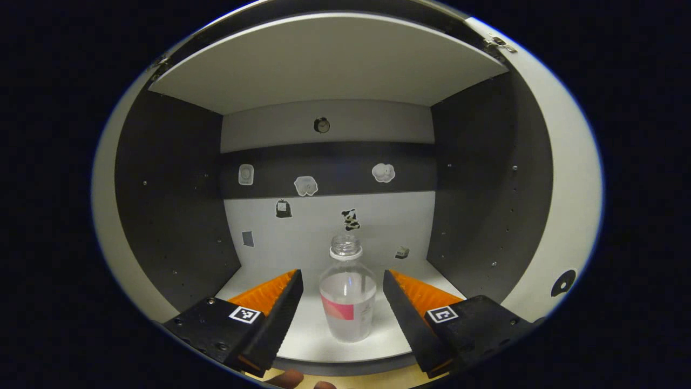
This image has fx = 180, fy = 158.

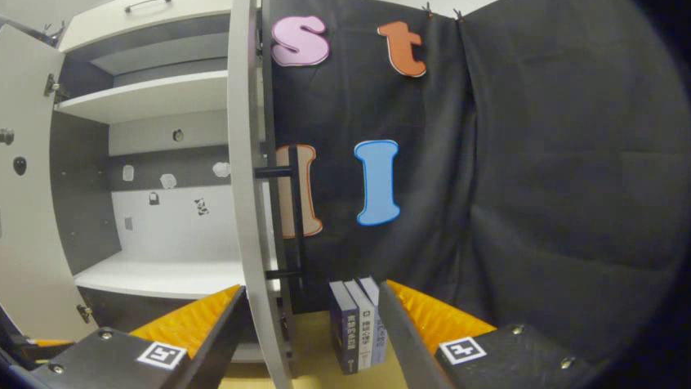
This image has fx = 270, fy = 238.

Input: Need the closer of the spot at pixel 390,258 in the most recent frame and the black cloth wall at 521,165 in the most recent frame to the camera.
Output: The black cloth wall at 521,165 in the most recent frame
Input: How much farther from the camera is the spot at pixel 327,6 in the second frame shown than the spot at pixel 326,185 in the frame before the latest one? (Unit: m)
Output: 0.425m
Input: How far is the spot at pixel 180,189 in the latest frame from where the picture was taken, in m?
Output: 0.626m
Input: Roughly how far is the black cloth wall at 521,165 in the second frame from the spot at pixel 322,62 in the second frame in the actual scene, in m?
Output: 0.749m
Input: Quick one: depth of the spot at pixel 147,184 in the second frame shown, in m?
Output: 0.585m
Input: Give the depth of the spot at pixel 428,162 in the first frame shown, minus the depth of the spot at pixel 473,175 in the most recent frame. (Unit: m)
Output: -0.515m
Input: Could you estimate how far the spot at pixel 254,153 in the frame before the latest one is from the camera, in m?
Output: 0.317m
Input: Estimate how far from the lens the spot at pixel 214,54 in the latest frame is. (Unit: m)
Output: 0.560m
